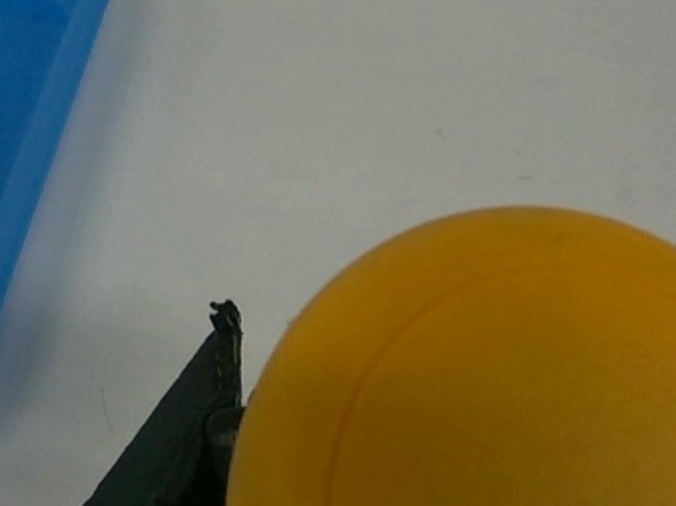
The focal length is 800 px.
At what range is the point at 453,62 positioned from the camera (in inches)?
16.36

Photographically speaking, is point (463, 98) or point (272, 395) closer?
point (272, 395)

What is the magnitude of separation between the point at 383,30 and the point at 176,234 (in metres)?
0.168

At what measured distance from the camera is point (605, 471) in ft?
0.215

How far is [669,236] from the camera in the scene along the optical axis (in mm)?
387

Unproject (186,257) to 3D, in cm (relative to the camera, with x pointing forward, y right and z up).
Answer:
(32.2, -6.2, -0.2)

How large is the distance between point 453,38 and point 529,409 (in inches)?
15.10

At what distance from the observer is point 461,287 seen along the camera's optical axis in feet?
0.227

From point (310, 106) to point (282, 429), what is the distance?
0.320m

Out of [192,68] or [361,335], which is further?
[192,68]

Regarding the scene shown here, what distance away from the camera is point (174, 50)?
1.235 feet

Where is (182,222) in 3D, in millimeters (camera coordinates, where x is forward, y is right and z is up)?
(330, -65, 13)

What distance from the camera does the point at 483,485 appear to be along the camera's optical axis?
66mm

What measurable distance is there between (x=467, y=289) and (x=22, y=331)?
10.12 inches

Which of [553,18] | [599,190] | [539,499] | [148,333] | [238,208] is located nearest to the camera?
[539,499]

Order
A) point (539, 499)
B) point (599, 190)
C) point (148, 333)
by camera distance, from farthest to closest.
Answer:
point (599, 190) → point (148, 333) → point (539, 499)

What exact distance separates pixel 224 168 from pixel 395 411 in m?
0.291

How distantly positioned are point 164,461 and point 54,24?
1.119 ft

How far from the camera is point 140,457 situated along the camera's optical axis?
0.076 m

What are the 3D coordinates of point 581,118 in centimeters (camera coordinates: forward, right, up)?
(41.4, 12.6, 7.0)

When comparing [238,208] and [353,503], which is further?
[238,208]

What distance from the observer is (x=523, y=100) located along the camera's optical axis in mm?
412

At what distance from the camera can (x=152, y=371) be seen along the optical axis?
0.295m
